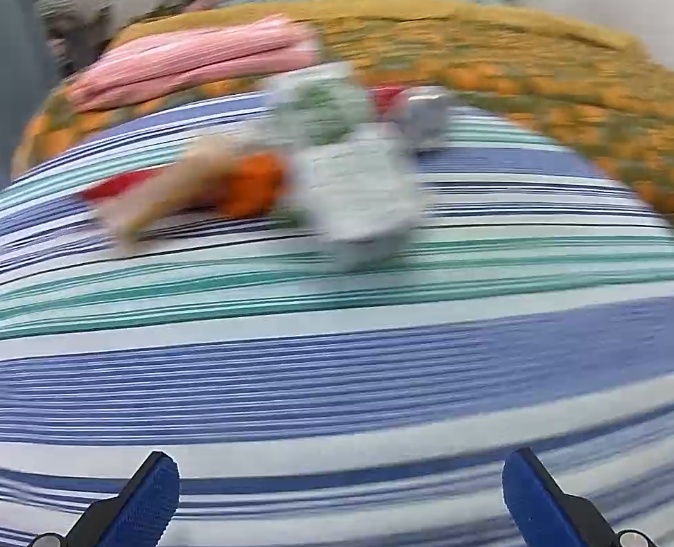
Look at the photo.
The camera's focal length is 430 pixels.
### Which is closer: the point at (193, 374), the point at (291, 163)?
the point at (193, 374)

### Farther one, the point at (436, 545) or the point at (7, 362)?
the point at (7, 362)

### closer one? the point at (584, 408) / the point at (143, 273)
the point at (584, 408)

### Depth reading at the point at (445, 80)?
~53.5 cm

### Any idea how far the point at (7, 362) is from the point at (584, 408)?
~29.0 cm

